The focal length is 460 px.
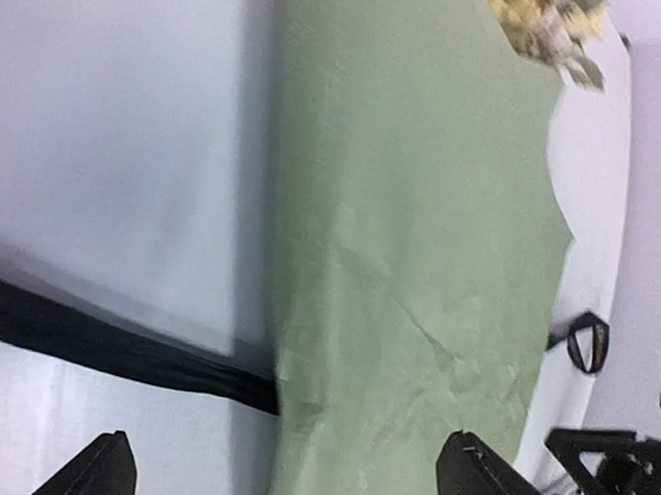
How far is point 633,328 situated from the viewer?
2.025 feet

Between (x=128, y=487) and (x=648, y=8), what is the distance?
34.41 inches

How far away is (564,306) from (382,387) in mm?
327

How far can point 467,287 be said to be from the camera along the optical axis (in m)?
0.286

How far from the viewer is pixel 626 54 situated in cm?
63.2

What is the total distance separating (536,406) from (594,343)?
0.596 feet

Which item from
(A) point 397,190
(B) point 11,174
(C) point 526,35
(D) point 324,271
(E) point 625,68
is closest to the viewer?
(B) point 11,174

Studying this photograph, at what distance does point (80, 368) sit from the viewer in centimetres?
15.7

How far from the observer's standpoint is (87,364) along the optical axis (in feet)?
0.517

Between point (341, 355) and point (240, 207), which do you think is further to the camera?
point (341, 355)

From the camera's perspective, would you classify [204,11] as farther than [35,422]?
Yes

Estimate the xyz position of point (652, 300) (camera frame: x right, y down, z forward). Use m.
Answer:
(0.509, 0.088, 0.603)

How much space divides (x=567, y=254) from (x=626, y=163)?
31.1 centimetres

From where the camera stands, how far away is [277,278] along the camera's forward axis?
0.673 ft

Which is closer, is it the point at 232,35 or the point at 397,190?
the point at 232,35

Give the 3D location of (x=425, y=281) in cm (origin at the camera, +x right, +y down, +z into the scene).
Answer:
(5.4, 1.9, 25.8)

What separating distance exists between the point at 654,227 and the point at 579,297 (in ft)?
0.860

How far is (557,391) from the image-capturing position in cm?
50.2

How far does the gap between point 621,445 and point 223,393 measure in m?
0.259

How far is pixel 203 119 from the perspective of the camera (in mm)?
179

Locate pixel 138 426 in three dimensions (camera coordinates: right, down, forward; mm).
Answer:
(-81, 78, 175)

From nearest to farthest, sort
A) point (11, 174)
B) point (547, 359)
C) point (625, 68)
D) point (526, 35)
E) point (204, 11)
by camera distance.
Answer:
point (11, 174)
point (204, 11)
point (526, 35)
point (547, 359)
point (625, 68)

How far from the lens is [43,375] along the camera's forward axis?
147mm
